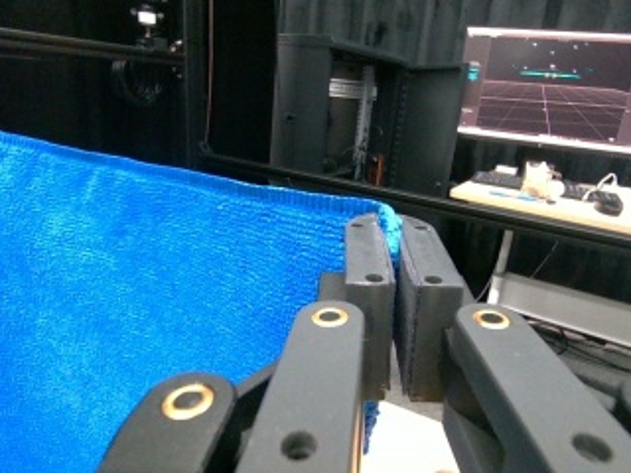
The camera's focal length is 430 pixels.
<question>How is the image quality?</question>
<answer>The picture is fairly clear but low in resolution and a little grainy, with a dark background.</answer>
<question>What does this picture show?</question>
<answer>It shows a gripper holding a blue towel-like cloth by its corner in a room with a cabinet, a desk and a screen.</answer>
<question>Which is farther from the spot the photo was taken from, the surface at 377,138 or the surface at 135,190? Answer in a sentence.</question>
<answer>Of the surface at 377,138 and the surface at 135,190, the camera is farther from the surface at 377,138.</answer>
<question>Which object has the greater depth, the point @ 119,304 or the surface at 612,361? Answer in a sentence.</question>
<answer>Of the pair the point @ 119,304 and the surface at 612,361, the one farther out is the surface at 612,361.</answer>
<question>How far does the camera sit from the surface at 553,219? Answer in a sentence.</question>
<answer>From the lens, the surface at 553,219 is about 0.964 m away.</answer>
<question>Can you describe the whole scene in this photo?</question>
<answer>A dark grey two-fingered gripper is pinching the corner of a bright blue, fuzzy cloth that stretches off to the left. Behind it are a dark cabinet with its door open, dark curtains and black metal bars. On the right, a monitor showing a grid is above a light-topped desk with a keyboard and other items on it.</answer>
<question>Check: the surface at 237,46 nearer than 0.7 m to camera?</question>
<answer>no</answer>
